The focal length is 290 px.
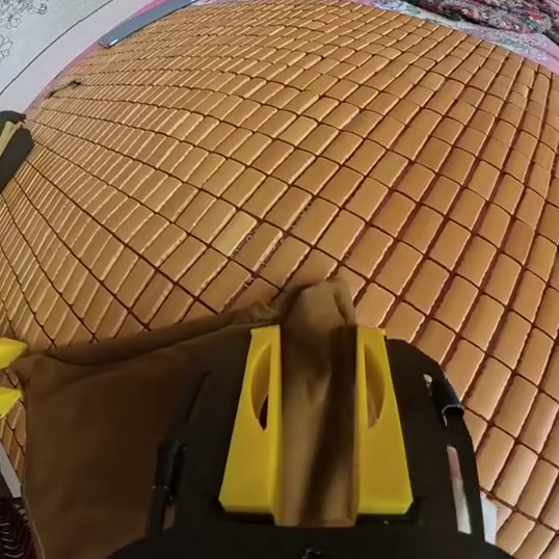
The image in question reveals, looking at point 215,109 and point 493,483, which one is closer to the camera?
point 493,483

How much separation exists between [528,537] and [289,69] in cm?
48.8

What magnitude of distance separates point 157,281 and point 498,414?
25.9cm

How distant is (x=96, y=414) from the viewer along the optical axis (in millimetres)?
188

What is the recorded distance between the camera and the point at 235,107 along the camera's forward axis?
291mm

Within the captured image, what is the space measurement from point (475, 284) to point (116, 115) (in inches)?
18.80

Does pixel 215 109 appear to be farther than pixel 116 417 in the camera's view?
Yes

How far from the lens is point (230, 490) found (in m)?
0.055

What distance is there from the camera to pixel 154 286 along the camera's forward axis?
21.9 centimetres

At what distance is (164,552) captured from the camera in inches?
1.48

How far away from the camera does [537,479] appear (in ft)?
0.351

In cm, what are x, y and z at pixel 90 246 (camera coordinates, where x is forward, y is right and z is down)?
(25.6, -18.3, -3.7)

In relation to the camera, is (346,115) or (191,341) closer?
(191,341)

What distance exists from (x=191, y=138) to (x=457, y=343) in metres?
0.302

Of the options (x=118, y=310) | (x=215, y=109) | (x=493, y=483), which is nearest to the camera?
(x=493, y=483)

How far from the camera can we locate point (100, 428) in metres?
0.183

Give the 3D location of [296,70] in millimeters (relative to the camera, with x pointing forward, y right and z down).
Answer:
(302, 13, -248)

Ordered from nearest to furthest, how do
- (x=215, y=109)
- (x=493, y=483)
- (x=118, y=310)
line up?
1. (x=493, y=483)
2. (x=118, y=310)
3. (x=215, y=109)

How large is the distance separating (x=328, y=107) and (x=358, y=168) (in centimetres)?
8.9

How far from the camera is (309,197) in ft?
0.731

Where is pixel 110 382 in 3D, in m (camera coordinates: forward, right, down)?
(0.194, -0.130, 0.072)

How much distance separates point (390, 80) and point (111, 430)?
1.368 feet

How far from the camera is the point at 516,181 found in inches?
7.65
